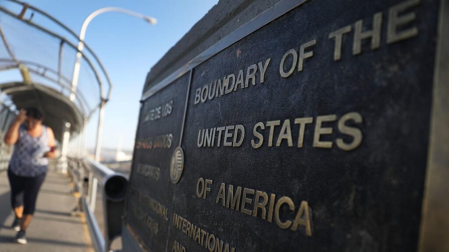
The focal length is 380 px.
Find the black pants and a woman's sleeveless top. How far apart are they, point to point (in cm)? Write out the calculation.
Black pants: pixel (24, 191), depth ≈ 424.2 cm
Woman's sleeveless top: pixel (30, 154), depth ≈ 422.8 cm
Offset across the image ≈ 42.0 cm
Depth offset = 424.2 - 422.8 = 1.4 cm
Straight-line distance = √(offset across the image² + depth offset²) = √(42.0² + 1.4²) = 42.0 cm
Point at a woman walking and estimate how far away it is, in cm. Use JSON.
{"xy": [27, 165], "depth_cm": 420.3}
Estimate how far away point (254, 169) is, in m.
1.944
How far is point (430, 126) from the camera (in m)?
1.484
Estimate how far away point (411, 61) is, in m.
1.544
